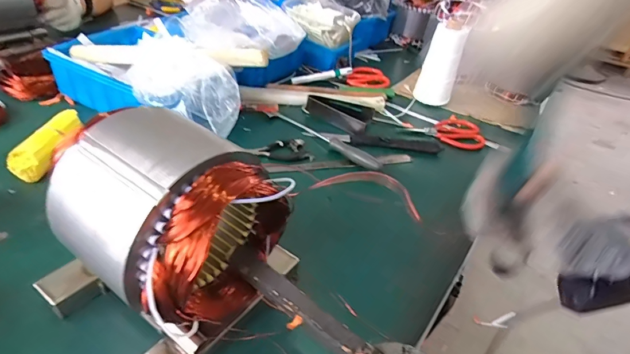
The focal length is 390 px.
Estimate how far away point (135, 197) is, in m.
0.278
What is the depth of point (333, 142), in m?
0.669
